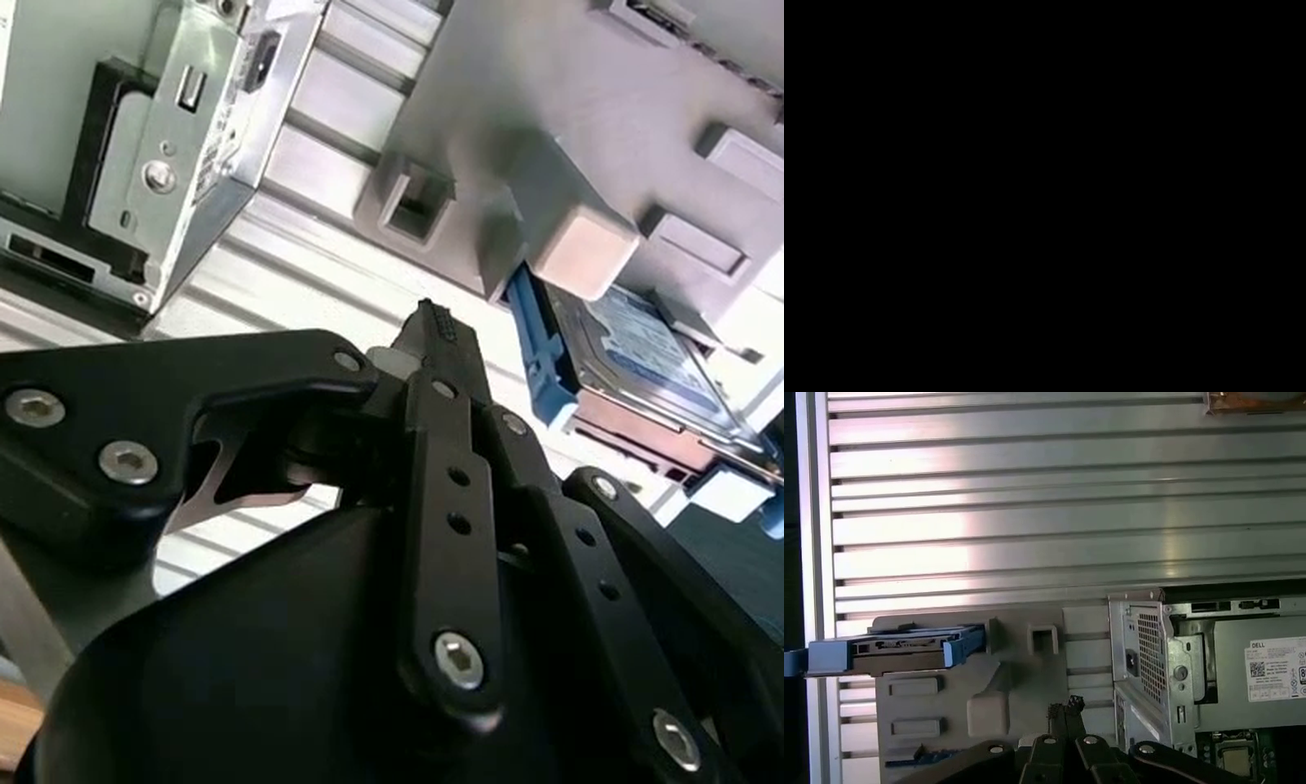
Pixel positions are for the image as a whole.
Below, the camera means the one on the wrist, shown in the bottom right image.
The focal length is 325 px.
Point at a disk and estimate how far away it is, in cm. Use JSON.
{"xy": [898, 649], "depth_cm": 22.1}
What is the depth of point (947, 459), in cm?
37.9
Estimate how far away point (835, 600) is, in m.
0.38
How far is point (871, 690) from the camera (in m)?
0.37
